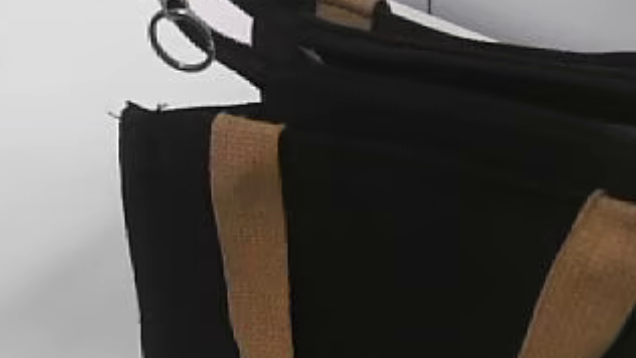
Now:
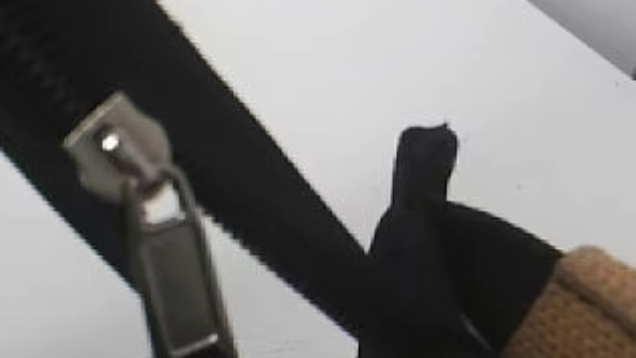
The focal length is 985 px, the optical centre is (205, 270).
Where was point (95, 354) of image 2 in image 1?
hidden
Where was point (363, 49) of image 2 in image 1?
hidden
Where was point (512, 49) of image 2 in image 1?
hidden
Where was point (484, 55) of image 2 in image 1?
hidden
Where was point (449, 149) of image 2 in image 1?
out of view
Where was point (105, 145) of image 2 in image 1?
out of view
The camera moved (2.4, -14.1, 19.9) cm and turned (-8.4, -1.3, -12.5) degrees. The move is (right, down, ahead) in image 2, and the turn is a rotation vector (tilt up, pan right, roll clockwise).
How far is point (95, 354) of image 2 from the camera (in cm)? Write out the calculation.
In image 1: hidden, so can't triangulate
Depth ≈ 35.3 cm
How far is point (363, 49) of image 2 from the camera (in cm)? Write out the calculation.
In image 1: hidden, so can't triangulate
Depth ≈ 43.9 cm
